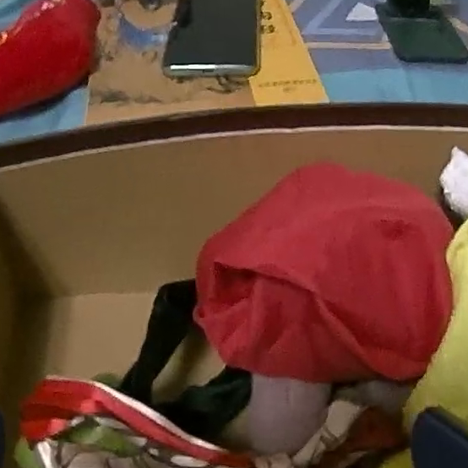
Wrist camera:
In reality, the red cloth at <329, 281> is 94 millimetres wide.
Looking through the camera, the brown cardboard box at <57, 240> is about 306 millimetres away.
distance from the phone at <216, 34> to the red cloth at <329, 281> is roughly 339 millimetres
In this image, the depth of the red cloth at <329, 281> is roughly 214 millimetres.
